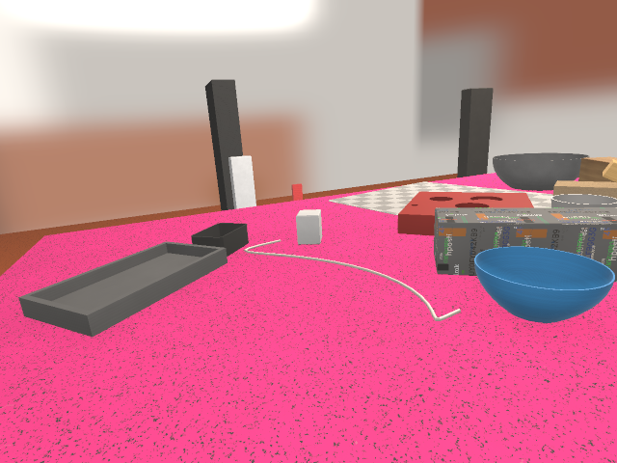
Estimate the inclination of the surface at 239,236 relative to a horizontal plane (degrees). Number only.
90
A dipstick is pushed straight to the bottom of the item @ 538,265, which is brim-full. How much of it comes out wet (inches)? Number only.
1.4
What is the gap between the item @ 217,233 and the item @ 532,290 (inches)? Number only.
11.5
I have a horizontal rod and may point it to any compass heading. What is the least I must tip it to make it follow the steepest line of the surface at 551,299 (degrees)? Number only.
75
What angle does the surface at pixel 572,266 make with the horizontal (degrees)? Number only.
71
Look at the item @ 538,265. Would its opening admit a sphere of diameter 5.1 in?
No
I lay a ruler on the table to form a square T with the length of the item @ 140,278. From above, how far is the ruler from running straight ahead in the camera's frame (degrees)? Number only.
64
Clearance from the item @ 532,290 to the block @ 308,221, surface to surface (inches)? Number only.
8.6
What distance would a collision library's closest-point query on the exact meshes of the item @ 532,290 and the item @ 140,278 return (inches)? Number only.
10.9
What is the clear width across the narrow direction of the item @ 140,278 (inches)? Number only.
3.5
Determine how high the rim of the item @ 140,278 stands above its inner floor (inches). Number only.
0.5
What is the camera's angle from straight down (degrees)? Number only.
74
